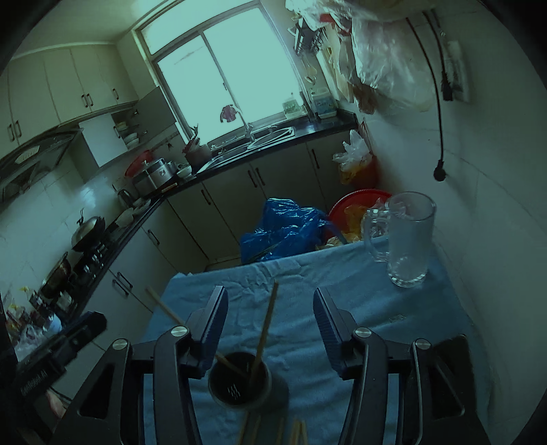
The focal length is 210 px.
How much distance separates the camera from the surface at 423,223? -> Around 232 millimeters.
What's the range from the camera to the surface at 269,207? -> Maybe 874 millimeters.
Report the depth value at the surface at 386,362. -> Estimated at 57 millimeters.
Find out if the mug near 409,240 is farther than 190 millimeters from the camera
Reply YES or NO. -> YES
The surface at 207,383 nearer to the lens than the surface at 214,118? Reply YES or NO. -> YES
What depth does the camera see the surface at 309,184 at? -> Looks like 1306 millimeters.
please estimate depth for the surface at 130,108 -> It's 1438 millimeters away.
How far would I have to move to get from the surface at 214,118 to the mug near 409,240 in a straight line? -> Roughly 1908 millimeters.
